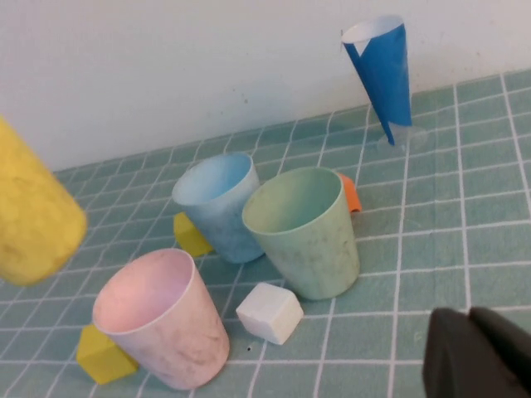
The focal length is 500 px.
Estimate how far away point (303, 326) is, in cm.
39.3
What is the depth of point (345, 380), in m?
0.342
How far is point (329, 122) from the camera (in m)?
0.643
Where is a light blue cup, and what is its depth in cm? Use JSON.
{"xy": [220, 198], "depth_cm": 42.6}
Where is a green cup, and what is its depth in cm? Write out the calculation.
Position in the image: (297, 215)
Endpoints: (286, 172), (315, 298)
Size in pixels = √((315 − 286)² + (298 − 172)²) = 129 px
Real size ≈ 10.5 cm
Distance = focal length × real size / size in pixels = 500 × 10.5 / 129 = 40.7 cm
